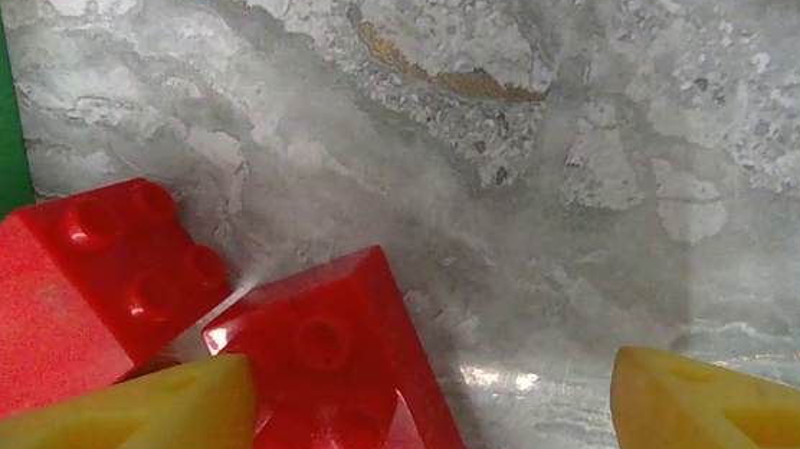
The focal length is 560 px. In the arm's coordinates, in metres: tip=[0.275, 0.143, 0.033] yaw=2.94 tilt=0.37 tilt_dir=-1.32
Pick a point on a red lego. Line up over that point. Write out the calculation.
Red lego: at (357, 432)
Where the gripper would land: (450, 331)
Offset right in the image ≈ -0.014 m
Offset up in the image ≈ -0.011 m
Image right, in the arm's axes = (cos(yaw), sin(yaw)) = (cos(2.94), sin(2.94)) = (-0.980, 0.200)
Image up, in the arm's axes = (-sin(yaw), cos(yaw)) = (-0.200, -0.980)
Move = offset right × image right + offset up × image up = -0.014 × (-0.980, 0.200) + (-0.011) × (-0.200, -0.980) = (0.016, 0.008) m
New position = tip + move = (0.275, 0.143) + (0.016, 0.008) = (0.291, 0.151) m
Length of the move = √(0.016² + 0.008²) = 0.018 m
Lined up before the move (within 0.02 m)? 0.018 < 0.02, so yes
